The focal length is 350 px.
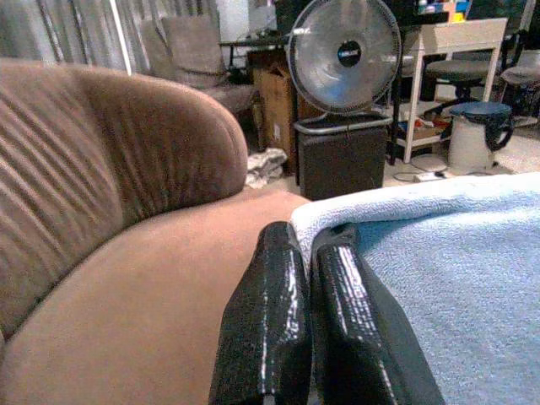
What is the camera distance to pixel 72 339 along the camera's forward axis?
44.7 centimetres

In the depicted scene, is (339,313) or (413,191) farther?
(413,191)

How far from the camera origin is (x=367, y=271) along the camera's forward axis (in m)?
0.07

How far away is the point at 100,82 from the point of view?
70.3 cm

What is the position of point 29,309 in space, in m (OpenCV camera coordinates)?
(-0.359, 0.159, 0.511)

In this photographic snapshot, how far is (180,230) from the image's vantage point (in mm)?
659

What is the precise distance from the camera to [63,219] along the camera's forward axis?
0.58 metres

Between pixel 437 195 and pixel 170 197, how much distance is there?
28.61 inches

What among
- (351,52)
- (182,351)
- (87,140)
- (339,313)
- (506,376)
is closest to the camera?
(339,313)

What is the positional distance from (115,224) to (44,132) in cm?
21.0

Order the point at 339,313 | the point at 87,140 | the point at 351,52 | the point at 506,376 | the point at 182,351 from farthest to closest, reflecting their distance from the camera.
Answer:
the point at 351,52 > the point at 87,140 > the point at 182,351 > the point at 506,376 > the point at 339,313

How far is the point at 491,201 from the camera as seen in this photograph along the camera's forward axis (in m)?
0.10

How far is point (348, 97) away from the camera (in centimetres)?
136.0

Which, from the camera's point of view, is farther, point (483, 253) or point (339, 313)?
point (483, 253)

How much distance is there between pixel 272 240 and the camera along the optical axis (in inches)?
3.28

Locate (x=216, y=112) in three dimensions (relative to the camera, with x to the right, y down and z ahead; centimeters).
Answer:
(-12.3, -20.1, 77.5)

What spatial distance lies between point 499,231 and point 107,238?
698mm

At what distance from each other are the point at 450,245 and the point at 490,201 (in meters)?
0.02

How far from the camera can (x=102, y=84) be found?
701 mm

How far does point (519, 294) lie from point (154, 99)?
744mm

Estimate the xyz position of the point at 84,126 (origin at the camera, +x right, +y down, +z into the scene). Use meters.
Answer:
(-0.360, -0.146, 0.663)

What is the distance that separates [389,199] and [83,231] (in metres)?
0.64

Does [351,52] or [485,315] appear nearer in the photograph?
[485,315]
